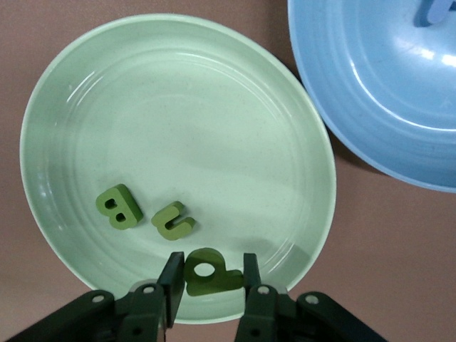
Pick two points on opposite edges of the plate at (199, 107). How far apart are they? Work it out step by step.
Real span: about 19.1 cm
Edges: (20, 160), (331, 149)
Span in pixels = sqrt((331 - 20)^2 + (160 - 149)^2) = 311 px
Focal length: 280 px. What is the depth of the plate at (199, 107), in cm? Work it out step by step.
Distance from the camera = focal length * real span / span in pixels = 280 * 19.1 / 311 = 17.2 cm
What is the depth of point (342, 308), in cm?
10.4
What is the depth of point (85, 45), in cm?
15.0
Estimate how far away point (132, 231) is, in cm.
20.8
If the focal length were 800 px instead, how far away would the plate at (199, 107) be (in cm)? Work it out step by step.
Distance from the camera = focal length * real span / span in pixels = 800 * 19.1 / 311 = 49.1 cm
